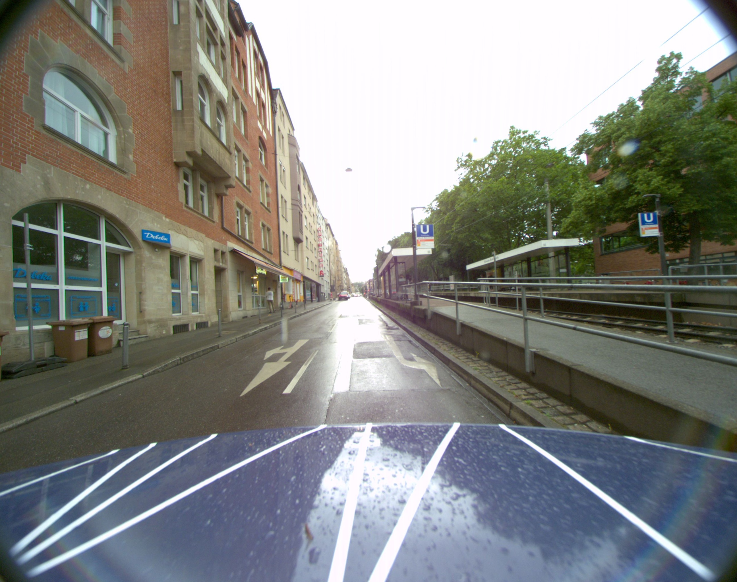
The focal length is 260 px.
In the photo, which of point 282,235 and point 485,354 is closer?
point 485,354

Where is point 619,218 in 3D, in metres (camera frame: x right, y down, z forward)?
(15.74, -4.72, 16.29)

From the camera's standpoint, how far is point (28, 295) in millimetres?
5460

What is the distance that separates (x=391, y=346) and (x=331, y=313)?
1305 centimetres

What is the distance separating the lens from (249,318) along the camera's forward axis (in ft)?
51.1

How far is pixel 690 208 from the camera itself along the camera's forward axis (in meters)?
13.2

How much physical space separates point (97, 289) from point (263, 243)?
42.9ft

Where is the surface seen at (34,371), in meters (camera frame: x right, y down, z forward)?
(-6.28, 1.45, 4.84)

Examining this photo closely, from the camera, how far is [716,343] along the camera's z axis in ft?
20.5

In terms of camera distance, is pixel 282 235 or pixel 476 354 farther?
pixel 282 235

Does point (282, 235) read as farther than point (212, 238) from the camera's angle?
Yes

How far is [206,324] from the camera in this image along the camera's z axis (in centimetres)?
1117

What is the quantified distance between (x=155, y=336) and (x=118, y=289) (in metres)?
1.74

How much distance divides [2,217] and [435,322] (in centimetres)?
960

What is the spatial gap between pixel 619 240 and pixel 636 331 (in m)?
33.8

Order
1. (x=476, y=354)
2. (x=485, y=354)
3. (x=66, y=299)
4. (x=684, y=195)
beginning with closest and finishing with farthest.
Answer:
(x=485, y=354)
(x=476, y=354)
(x=66, y=299)
(x=684, y=195)

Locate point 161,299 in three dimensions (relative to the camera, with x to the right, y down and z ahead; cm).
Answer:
(-708, 19, 877)

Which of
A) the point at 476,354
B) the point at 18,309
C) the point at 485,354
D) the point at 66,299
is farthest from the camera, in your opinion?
the point at 66,299

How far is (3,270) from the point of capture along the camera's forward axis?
16.1 feet

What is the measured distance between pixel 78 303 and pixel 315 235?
3710 centimetres

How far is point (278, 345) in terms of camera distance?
839 cm

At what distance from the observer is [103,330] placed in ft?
20.3

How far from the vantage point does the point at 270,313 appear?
18.7m
